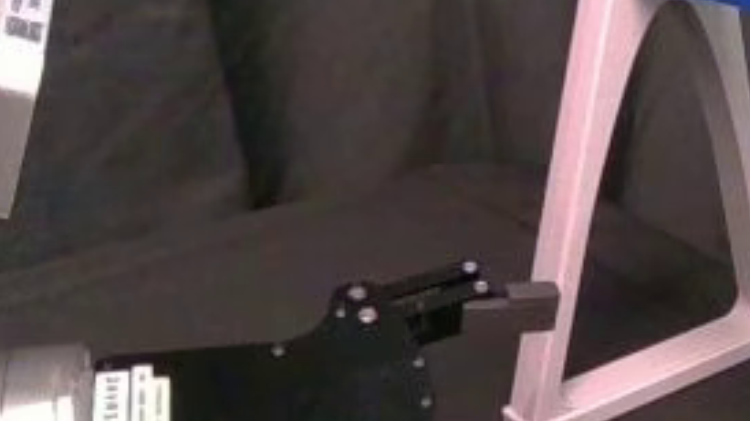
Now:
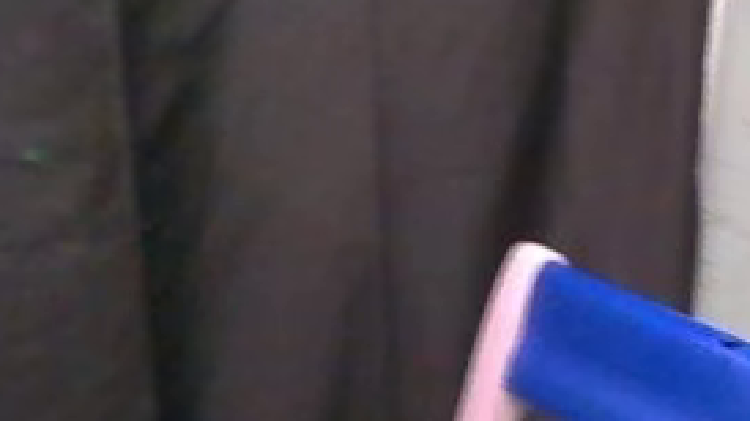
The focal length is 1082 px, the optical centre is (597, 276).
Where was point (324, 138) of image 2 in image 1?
out of view
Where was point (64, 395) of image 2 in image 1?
[128, 106]
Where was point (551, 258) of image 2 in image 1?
out of view
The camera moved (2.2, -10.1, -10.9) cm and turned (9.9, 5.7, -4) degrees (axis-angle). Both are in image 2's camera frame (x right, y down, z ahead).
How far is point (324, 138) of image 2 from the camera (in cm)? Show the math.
In image 1: out of view, so can't triangulate
Depth by eye ≈ 82.9 cm
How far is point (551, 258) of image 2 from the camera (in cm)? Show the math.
In image 1: out of view, so can't triangulate
Depth by eye ≈ 54.8 cm
